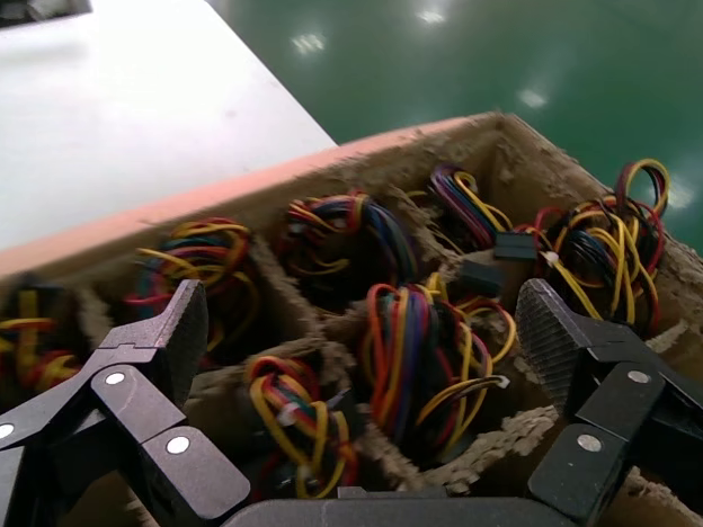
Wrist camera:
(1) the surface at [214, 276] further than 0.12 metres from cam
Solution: yes
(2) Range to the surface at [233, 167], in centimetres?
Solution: Roughly 64.8 centimetres from the viewpoint.
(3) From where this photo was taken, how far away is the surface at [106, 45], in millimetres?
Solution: Looks like 774 millimetres.
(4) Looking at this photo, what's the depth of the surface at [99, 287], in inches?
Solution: Maybe 9.3 inches.
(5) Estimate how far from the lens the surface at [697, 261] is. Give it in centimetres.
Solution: The depth is 27.4 centimetres.
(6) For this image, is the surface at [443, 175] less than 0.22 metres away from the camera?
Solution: no
